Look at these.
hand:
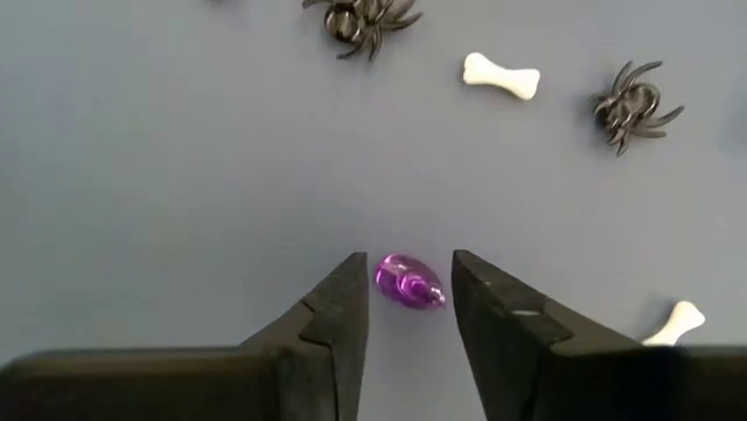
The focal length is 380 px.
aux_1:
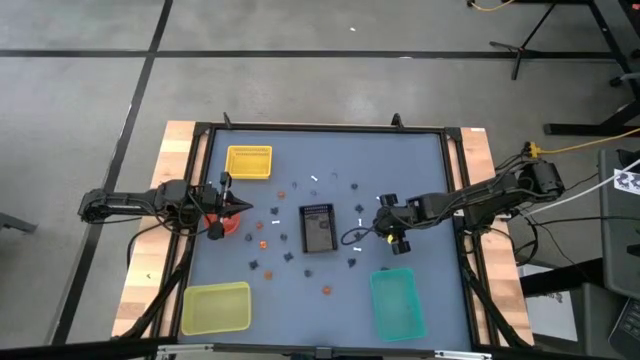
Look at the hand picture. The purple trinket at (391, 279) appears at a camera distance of 11.7 cm.
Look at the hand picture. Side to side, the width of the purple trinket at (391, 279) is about 1.4 cm.
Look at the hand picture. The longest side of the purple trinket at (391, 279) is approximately 2.4 cm.
